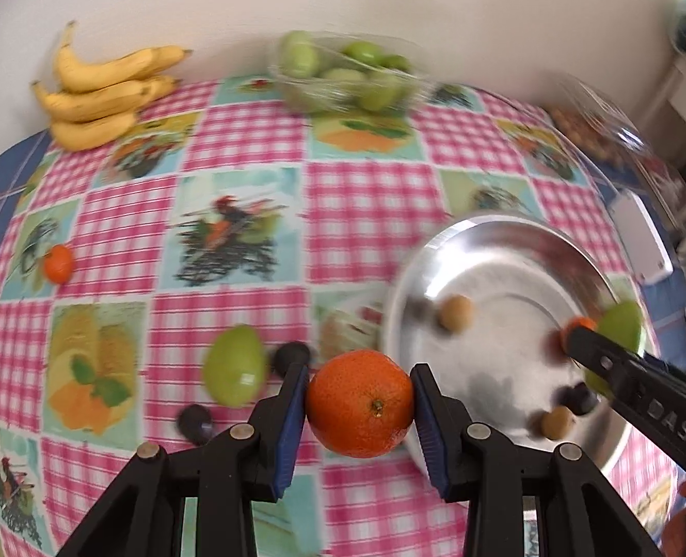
Which lies at the greater depth: the point at (590, 101) or the dark fruit at pixel (578, 397)? Format: JSON
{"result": "point at (590, 101)"}
Let me check the distance from the steel bowl at pixel (409, 272) to the dark fruit at pixel (578, 397). I need it in centimeters. Format: JSON
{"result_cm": 16.9}
Compute the depth of the steel bowl at pixel (409, 272) in camera coordinates. I need it in centimeters. Format: JSON
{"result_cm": 20.0}
how far is the point at (590, 231) from the point at (590, 101) in real life
I need it in centimeters. Format: JSON
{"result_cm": 21.5}
